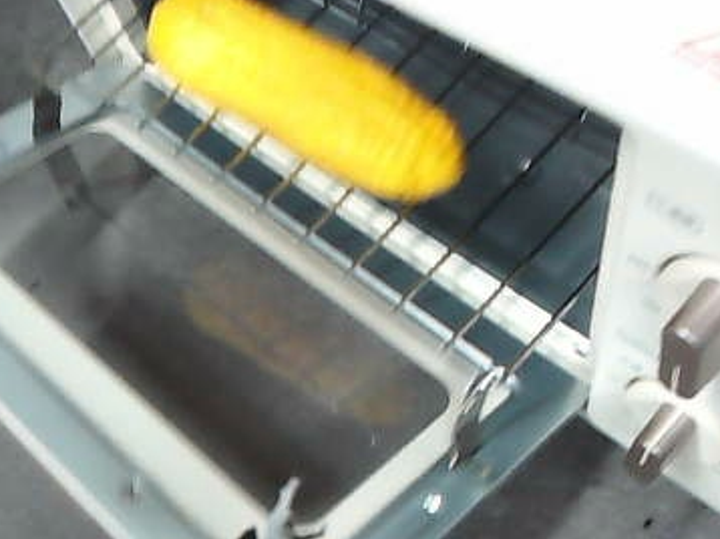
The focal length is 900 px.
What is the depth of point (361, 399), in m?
0.397
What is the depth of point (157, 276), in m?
0.449
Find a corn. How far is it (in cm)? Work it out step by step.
Position in the image: (308, 89)
Endpoints: (278, 140), (337, 41)
Size in pixels = sqrt((337 - 278)^2 + (140 - 41)^2) = 115 px
True size ≈ 4.2 cm
Distance from the camera = focal length * true size / size in pixels = 900 * 4.2 / 115 = 32.9 cm
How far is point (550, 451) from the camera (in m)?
0.370
